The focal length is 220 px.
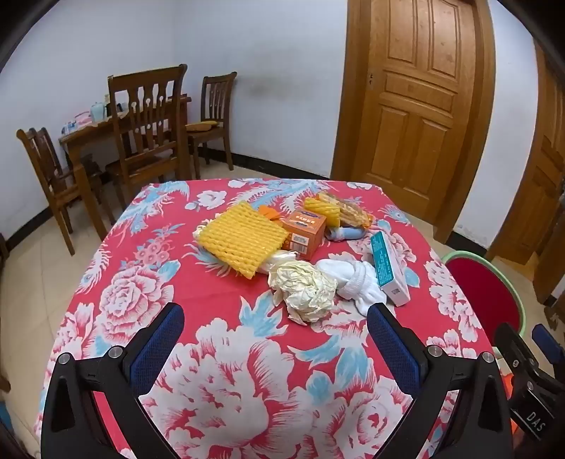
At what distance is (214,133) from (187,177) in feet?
1.576

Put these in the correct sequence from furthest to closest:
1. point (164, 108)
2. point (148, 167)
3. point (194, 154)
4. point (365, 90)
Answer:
point (194, 154), point (365, 90), point (148, 167), point (164, 108)

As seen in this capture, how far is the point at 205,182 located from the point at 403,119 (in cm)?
145.0

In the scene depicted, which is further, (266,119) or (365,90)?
(266,119)

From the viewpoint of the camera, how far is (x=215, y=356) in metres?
0.178

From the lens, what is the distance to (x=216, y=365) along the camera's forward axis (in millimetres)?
171

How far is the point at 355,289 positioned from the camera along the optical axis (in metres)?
0.212

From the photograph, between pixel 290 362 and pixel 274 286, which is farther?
pixel 274 286

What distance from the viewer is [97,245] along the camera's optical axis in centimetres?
108.4

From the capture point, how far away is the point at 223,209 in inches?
14.61

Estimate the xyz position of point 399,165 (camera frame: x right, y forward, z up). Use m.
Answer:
(0.902, 1.358, 0.566)

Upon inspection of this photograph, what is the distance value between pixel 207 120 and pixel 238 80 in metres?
0.486

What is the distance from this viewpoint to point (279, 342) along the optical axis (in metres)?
0.194

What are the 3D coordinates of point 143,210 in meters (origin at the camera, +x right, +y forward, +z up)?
(-0.259, 0.362, 0.061)

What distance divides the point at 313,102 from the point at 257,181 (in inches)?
48.30

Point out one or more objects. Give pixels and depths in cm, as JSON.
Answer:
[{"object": "table", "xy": [219, 388], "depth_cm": 15.4}, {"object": "crumpled paper ball", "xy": [304, 291], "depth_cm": 18.3}, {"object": "white cloth wad", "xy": [353, 282], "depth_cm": 21.1}, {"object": "white-teal box", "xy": [388, 268], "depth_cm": 21.6}]

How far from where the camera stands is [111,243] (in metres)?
0.286

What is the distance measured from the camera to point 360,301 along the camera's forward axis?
21.9cm
